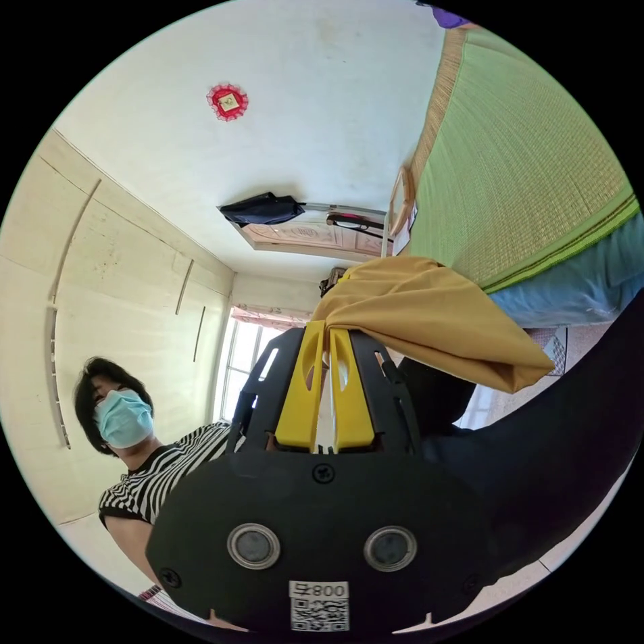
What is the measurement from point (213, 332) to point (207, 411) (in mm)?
1514

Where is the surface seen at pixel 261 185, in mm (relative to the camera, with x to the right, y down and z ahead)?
(-496, -1103, 1277)

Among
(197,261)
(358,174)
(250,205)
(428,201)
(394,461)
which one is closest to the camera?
(394,461)

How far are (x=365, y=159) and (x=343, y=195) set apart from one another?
1.269 feet

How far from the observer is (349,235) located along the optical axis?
1.833 meters

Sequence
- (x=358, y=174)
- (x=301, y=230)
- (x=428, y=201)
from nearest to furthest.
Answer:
(x=428, y=201) < (x=358, y=174) < (x=301, y=230)

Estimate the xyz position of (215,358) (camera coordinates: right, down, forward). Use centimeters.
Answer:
(-198.3, 66.3, 319.1)

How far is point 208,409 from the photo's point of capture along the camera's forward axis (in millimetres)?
3038

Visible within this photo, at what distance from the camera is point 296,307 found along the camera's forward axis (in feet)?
10.336

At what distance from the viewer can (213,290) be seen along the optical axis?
2.930 metres

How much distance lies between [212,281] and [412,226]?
3079mm

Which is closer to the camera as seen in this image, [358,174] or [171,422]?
[358,174]

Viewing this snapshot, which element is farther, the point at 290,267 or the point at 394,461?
the point at 290,267

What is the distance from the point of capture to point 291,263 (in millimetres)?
2645

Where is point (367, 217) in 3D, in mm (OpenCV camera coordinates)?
(369, -854, 1398)

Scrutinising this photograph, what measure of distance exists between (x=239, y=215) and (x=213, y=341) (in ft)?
7.884

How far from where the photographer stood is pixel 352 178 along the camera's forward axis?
1.083m

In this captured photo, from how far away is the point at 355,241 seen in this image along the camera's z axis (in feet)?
6.380

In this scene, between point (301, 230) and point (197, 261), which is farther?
point (197, 261)

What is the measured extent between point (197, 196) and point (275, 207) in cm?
90.2

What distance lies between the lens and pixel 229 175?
116.7cm

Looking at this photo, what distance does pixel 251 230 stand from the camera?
6.754 ft

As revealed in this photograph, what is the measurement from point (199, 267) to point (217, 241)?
1.869ft
